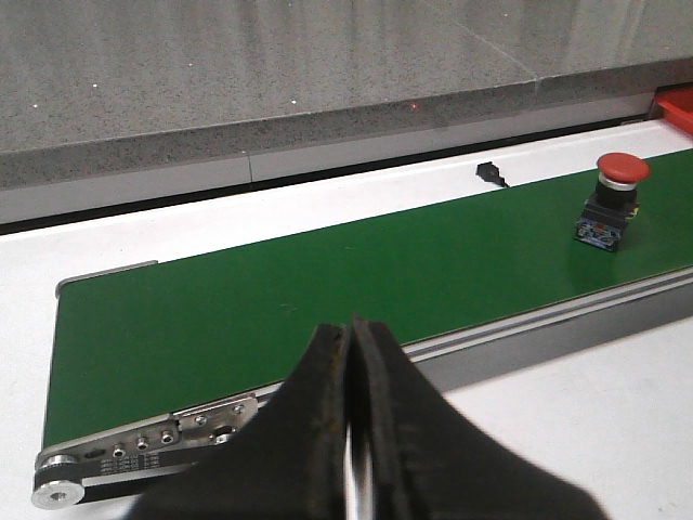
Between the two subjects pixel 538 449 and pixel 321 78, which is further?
pixel 321 78

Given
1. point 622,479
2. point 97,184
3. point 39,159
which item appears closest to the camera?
point 622,479

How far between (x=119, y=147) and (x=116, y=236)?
3.81 inches

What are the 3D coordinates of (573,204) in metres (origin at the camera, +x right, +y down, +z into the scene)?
(0.214, -0.030, 0.506)

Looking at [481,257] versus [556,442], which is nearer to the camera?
[556,442]

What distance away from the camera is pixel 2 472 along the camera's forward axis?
383mm

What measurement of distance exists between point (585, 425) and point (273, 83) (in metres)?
0.507

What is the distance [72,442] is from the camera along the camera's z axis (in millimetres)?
323

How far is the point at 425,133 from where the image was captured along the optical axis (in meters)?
0.686

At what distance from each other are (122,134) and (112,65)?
0.213m

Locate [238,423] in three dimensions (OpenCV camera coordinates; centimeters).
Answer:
(-7.3, 12.6, 35.9)

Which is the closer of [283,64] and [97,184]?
[97,184]

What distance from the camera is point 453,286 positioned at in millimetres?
426

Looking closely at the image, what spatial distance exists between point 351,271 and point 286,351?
3.73 inches

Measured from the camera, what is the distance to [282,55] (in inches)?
29.52

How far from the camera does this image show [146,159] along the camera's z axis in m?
0.590

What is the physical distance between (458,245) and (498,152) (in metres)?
0.303

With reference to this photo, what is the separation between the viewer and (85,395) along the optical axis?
351mm

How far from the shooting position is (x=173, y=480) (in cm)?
6.0

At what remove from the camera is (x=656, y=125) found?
2.527 ft

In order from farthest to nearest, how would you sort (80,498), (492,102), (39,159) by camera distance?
(492,102) > (39,159) > (80,498)

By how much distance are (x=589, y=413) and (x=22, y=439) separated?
433mm

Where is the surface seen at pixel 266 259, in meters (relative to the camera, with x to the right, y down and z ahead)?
(-0.069, 0.020, 0.455)
